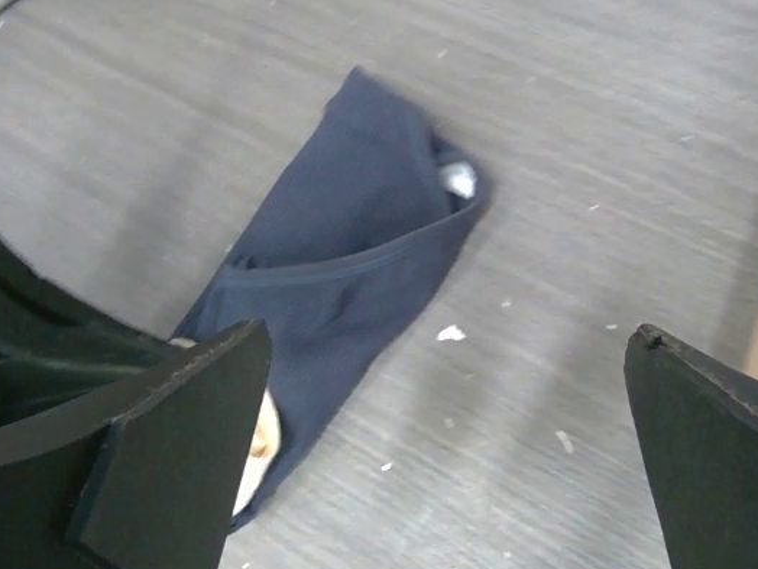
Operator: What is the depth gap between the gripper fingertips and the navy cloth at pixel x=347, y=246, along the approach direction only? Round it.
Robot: roughly 4 in
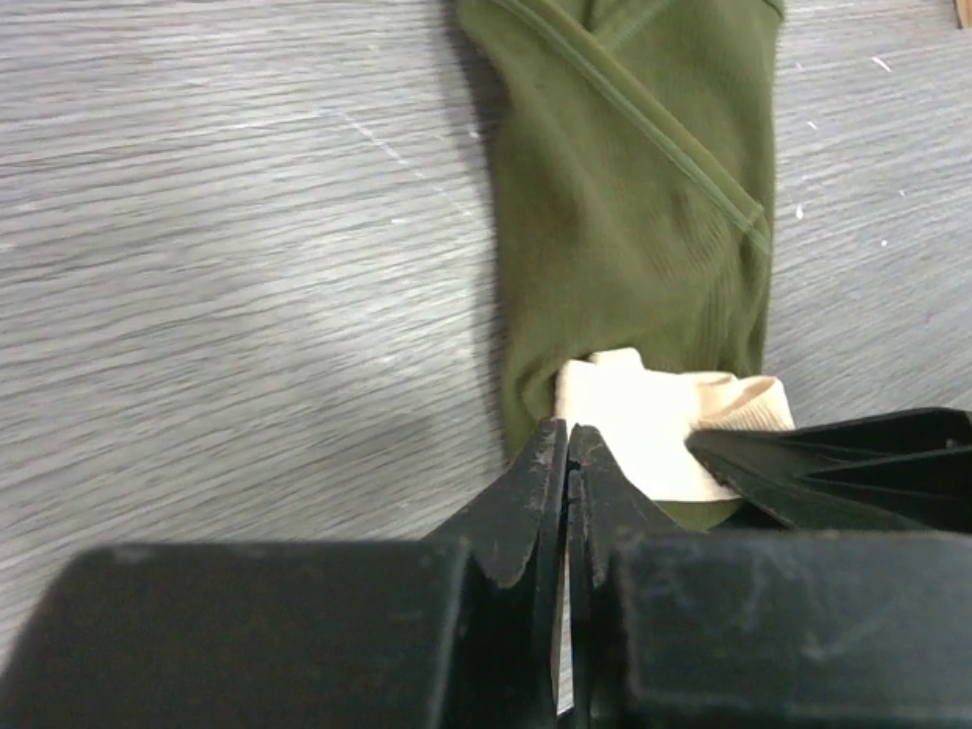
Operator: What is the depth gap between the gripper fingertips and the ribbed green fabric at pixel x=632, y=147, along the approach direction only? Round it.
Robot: roughly 4 in
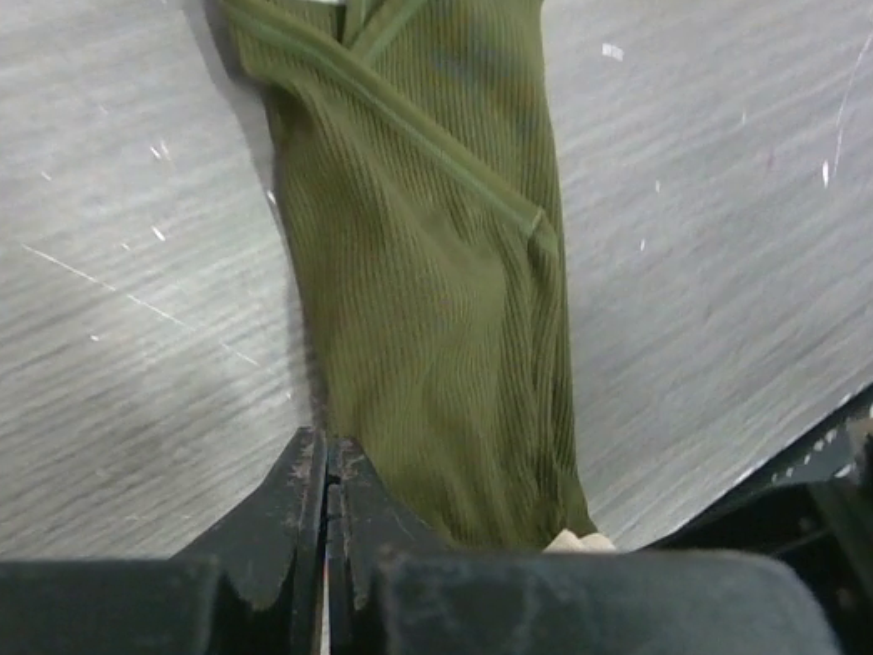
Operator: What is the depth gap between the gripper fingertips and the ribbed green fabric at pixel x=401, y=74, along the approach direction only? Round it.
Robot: roughly 5 in
